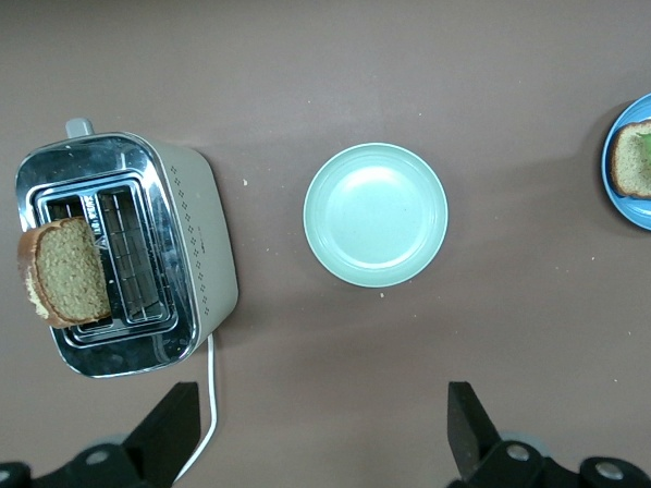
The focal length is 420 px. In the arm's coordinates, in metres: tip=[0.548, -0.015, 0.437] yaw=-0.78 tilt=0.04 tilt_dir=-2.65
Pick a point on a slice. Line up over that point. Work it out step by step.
Slice: at (61, 270)
Going straight down, the gripper lands at: (348, 236)
Gap right in the image ≈ -0.272 m
Gap up in the image ≈ 0.000 m
Image right, in the arm's axes = (cos(yaw), sin(yaw)) = (cos(-0.78), sin(-0.78)) = (0.711, -0.703)
Image up, in the arm's axes = (-sin(yaw), cos(yaw)) = (0.703, 0.711)
Move = gap right × image right + gap up × image up = -0.272 × (0.711, -0.703) + 0.000 × (0.703, 0.711) = (-0.193, 0.191) m
New position = tip + move = (0.548, -0.015) + (-0.193, 0.191) = (0.355, 0.176) m
Length of the move = √((-0.193)² + 0.191²) = 0.272 m
Lined up already (within 0.02 m)? 0.272 ≥ 0.02, so no
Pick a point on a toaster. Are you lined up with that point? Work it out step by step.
Toaster: at (146, 196)
Going straight down, the gripper lands at: (348, 236)
Gap right in the image ≈ -0.196 m
Gap up in the image ≈ 0.068 m
Image right, in the arm's axes = (cos(yaw), sin(yaw)) = (cos(-0.78), sin(-0.78)) = (0.711, -0.703)
Image up, in the arm's axes = (-sin(yaw), cos(yaw)) = (0.703, 0.711)
Move = gap right × image right + gap up × image up = -0.196 × (0.711, -0.703) + 0.068 × (0.703, 0.711) = (-0.092, 0.186) m
New position = tip + move = (0.548, -0.015) + (-0.092, 0.186) = (0.456, 0.171) m
Length of the move = √((-0.092)² + 0.186²) = 0.208 m
Lined up (within 0.02 m)? 0.208 ≥ 0.02, so no
